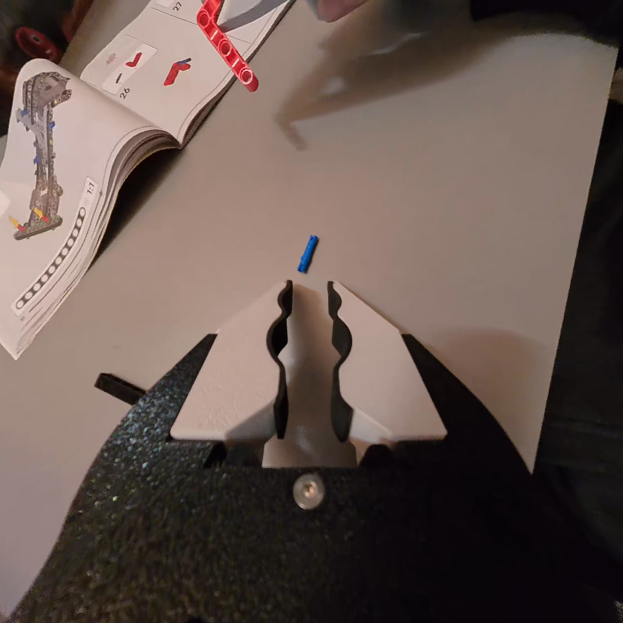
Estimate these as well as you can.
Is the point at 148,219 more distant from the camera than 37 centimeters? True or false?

false

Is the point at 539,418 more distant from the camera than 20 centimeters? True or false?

false

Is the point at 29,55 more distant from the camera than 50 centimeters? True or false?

false

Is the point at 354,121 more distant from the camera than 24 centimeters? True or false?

false

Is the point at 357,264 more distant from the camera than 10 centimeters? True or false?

true

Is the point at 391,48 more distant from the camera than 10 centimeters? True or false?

true

